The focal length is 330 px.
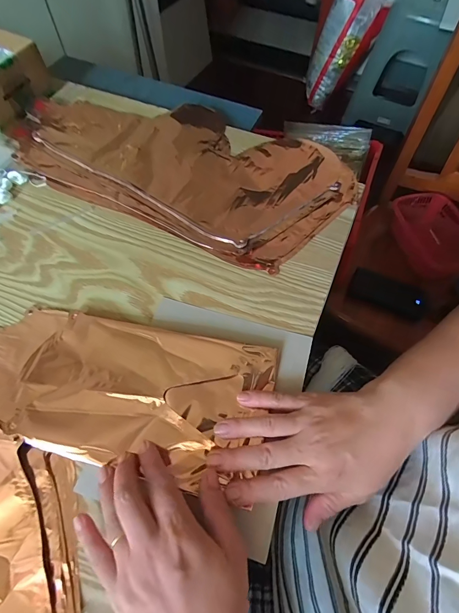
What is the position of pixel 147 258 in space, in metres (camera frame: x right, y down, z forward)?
(-0.096, -0.056, 0.392)

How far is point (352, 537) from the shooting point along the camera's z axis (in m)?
0.278

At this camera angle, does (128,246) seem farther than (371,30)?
No

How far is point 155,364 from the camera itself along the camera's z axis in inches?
12.61

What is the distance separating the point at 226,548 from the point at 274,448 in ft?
0.248

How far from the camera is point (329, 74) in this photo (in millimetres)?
1782

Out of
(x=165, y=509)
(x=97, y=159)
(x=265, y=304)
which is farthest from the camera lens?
(x=97, y=159)

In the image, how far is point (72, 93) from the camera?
0.549 m

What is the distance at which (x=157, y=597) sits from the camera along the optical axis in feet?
0.685

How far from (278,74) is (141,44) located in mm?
1582

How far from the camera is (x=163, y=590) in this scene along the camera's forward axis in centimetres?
20.9

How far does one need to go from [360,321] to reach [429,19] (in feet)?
4.893

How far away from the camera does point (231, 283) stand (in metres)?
0.373

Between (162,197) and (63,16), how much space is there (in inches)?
37.49

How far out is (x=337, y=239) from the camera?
1.319ft

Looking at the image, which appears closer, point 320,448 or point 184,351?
point 320,448

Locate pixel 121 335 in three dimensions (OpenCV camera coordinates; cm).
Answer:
(-10.8, 2.9, 33.4)

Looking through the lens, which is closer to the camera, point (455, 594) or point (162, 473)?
point (455, 594)

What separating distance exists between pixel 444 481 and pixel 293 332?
16.9 centimetres

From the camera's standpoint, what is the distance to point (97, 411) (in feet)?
0.982

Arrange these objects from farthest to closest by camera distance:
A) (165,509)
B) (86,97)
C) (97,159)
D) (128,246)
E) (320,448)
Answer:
(86,97) > (97,159) > (128,246) > (320,448) > (165,509)

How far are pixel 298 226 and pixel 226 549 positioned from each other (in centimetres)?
33.4

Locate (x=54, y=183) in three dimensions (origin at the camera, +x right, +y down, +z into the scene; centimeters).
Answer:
(-23.5, -16.5, 45.0)
